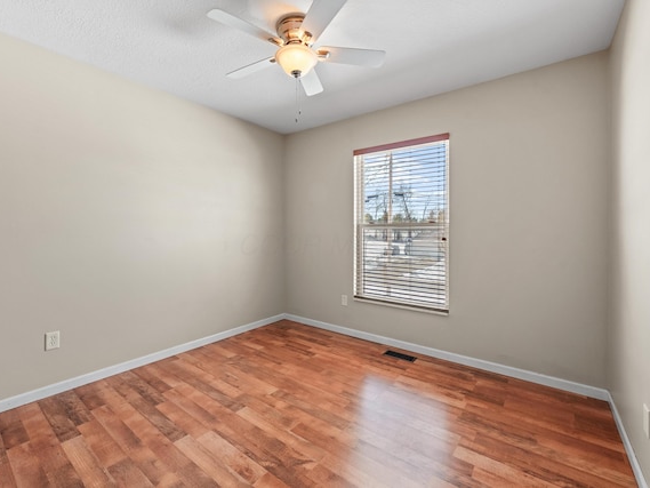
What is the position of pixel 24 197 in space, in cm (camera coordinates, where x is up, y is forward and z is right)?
(32, 209, -205)

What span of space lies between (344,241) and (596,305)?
7.25ft

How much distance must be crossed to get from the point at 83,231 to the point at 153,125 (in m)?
1.11

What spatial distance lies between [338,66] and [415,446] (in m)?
2.61

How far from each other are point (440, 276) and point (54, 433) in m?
3.06

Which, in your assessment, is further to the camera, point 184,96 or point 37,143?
point 184,96

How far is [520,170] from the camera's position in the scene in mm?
2592

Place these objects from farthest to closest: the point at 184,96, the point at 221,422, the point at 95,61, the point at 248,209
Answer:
1. the point at 248,209
2. the point at 184,96
3. the point at 95,61
4. the point at 221,422

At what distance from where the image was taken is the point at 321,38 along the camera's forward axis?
6.99ft

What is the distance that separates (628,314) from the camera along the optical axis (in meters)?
1.81

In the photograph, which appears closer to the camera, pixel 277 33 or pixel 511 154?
pixel 277 33

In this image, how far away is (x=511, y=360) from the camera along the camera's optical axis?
267 centimetres

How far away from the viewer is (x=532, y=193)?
2.55 metres

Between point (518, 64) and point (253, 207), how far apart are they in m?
2.82

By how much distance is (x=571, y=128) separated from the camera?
7.85 ft

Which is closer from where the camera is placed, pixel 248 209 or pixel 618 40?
pixel 618 40

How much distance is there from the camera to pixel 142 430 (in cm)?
187

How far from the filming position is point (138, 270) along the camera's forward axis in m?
2.73

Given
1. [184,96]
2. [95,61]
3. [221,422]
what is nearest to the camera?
[221,422]

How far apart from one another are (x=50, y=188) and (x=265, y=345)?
88.6 inches

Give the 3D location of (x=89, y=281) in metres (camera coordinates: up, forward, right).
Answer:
(-0.29, 2.42, -1.84)

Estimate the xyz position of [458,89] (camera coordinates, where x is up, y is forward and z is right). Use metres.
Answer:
(1.37, 2.87, 1.18)

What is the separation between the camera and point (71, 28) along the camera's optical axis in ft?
6.37
